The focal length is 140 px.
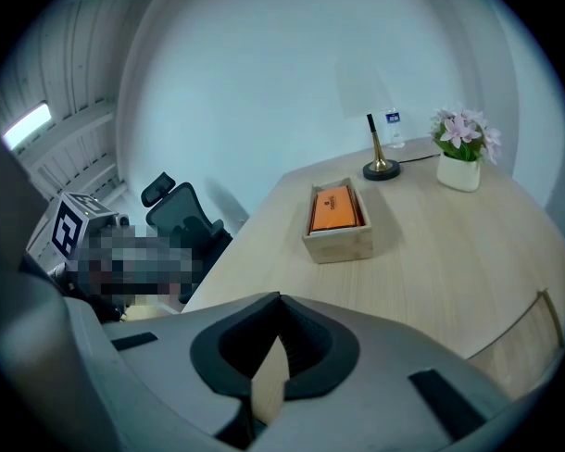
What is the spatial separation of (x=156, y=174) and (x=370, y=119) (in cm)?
201.1

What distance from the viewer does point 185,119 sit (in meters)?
0.74

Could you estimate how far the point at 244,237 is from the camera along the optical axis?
0.47m

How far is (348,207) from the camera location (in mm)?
237

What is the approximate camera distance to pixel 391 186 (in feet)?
1.03

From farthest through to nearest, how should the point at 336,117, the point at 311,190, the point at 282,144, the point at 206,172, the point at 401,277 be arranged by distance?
the point at 206,172
the point at 282,144
the point at 336,117
the point at 311,190
the point at 401,277

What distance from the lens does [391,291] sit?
0.16 metres

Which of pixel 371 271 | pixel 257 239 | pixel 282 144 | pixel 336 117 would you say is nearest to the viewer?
pixel 371 271

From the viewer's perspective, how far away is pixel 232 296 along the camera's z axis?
29.0 cm

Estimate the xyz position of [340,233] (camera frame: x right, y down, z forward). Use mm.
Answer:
(88, 12, 203)

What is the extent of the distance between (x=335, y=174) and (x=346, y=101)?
10.40 inches

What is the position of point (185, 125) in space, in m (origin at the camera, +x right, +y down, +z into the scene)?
(-0.723, -0.747, 0.779)

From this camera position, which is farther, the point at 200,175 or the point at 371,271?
the point at 200,175

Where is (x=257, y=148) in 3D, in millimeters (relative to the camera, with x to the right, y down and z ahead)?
(-145, -455, 752)

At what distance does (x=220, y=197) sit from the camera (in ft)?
3.70

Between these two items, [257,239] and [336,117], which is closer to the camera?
[257,239]

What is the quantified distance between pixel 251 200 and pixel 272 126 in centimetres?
54.4

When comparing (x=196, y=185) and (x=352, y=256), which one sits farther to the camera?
(x=196, y=185)

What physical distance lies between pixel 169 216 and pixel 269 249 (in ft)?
2.78

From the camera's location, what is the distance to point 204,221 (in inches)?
34.01

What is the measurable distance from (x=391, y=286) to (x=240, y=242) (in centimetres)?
42.2

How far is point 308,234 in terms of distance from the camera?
0.779 ft

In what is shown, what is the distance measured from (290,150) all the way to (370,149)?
0.41 metres
